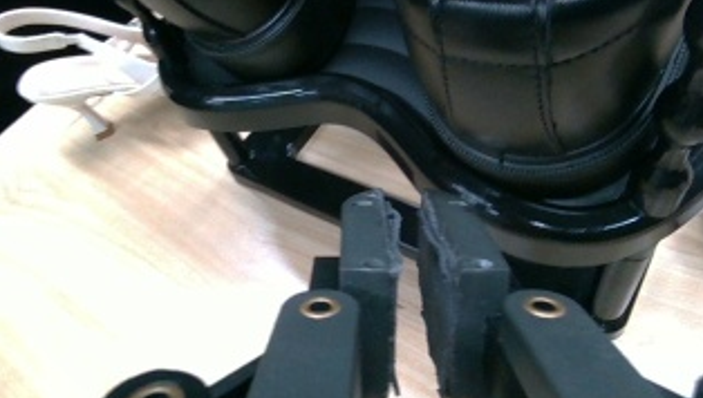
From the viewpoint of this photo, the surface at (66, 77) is 0.379m away.
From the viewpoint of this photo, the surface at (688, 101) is 0.116m away.
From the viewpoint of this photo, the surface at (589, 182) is 0.149m away.
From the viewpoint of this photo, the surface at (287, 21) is 0.203m away.
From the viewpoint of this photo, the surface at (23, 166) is 0.434m away.
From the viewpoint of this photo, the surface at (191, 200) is 0.356m away.
